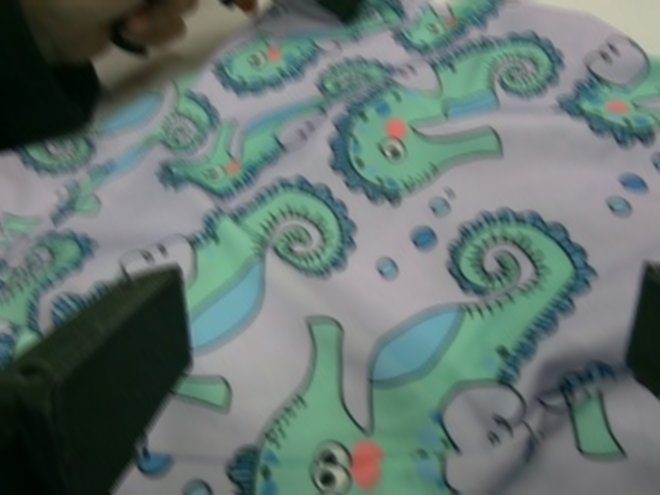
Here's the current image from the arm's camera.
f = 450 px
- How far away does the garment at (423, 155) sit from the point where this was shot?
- 16.5 centimeters
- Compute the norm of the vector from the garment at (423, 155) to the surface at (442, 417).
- 9.3 centimeters
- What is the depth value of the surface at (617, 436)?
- 10.6 centimeters
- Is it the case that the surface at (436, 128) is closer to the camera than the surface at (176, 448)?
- nope
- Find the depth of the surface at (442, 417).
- 11.7 centimeters
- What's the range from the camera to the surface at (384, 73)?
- 21.4 centimeters
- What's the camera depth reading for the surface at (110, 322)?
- 7.2 centimeters
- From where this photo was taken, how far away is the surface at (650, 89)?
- 17.5 centimeters
